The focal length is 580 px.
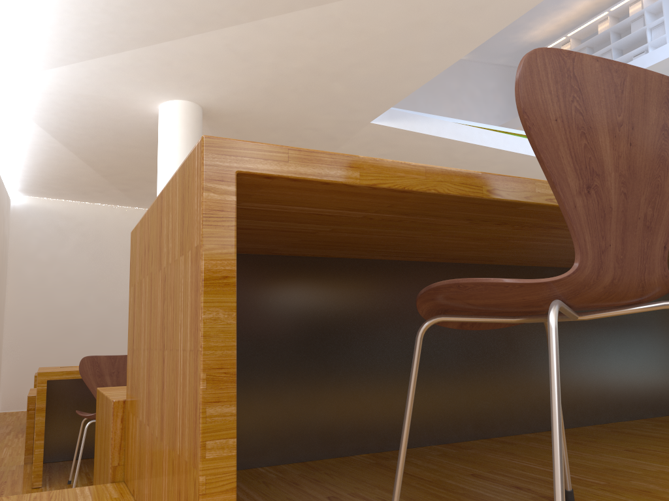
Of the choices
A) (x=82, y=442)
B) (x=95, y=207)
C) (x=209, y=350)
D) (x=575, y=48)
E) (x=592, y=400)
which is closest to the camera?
(x=209, y=350)

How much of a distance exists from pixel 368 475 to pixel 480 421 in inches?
23.1

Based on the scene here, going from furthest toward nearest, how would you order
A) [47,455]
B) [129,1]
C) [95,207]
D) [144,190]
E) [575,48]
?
[575,48], [95,207], [144,190], [129,1], [47,455]

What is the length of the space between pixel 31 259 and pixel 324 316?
28.0 ft

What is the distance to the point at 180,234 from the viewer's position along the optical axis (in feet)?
2.96

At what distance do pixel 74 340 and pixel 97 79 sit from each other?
16.8 feet

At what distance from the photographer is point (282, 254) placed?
1599 mm

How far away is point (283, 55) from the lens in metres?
5.01

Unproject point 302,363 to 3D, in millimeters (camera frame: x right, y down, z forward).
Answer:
(-89, 310, 1586)

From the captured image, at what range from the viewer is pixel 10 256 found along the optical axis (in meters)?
8.72

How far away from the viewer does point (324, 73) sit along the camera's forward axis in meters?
5.36

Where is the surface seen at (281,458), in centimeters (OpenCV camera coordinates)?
(-14, 55, 152)

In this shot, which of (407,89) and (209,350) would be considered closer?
(209,350)

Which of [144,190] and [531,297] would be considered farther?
[144,190]

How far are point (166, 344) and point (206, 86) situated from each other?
4.88 meters

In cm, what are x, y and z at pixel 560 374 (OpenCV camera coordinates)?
(78, 43, 200)

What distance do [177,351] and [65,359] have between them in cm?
898

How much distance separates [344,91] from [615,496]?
5044 mm

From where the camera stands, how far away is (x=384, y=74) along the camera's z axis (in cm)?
546

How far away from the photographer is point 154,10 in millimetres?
4232

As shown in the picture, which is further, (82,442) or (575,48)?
(575,48)

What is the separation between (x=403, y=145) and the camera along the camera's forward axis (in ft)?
23.4

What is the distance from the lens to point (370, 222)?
3.89 feet
